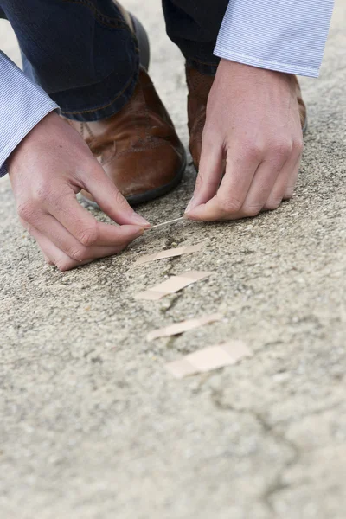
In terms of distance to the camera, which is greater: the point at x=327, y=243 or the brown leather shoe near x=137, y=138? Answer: the brown leather shoe near x=137, y=138
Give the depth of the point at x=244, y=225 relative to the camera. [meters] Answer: about 0.768 m
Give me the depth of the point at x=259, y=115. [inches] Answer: about 28.6 in
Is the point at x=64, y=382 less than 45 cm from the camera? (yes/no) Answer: no
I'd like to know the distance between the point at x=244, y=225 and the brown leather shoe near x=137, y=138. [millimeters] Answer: about 205 mm
